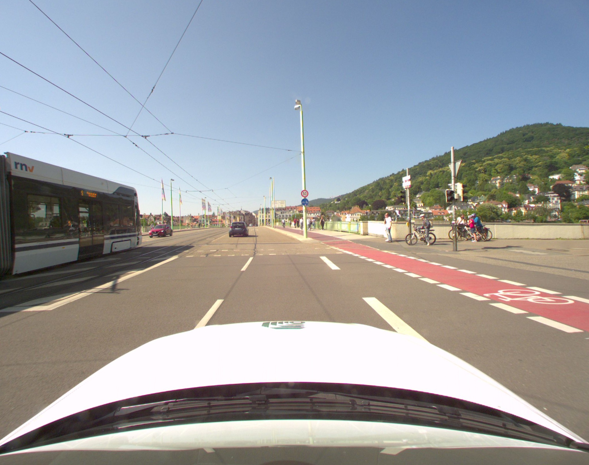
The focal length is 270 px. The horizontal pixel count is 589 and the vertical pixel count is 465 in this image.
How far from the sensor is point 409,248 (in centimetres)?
1379

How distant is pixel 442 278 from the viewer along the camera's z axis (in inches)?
278

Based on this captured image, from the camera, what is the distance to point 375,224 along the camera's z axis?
66.2 feet

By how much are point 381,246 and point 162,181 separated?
148 feet

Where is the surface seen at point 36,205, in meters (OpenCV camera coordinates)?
(-8.04, -0.83, 7.81)

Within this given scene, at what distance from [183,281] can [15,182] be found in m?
6.01

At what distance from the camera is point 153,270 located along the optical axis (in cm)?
805

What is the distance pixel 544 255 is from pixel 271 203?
47882 millimetres

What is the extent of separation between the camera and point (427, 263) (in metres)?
9.45

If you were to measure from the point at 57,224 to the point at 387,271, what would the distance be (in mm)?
11859

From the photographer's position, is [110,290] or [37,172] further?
[37,172]

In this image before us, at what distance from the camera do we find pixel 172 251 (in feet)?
43.6

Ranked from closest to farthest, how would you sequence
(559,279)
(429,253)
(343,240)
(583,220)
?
(559,279) < (429,253) < (343,240) < (583,220)

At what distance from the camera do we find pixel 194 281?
263 inches

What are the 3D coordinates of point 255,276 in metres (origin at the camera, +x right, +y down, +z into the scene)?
(-1.07, 1.16, 7.20)

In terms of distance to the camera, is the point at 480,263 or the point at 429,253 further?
the point at 429,253

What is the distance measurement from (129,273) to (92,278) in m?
0.90

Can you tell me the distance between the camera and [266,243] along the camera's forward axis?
17048 mm

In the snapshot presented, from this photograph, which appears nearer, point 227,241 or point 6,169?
point 6,169

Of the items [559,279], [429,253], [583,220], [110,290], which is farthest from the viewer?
[583,220]

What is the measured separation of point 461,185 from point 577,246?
7.02 meters

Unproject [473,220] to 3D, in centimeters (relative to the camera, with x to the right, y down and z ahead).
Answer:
(1083, -75, 1682)

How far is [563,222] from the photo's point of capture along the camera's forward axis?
1944 cm
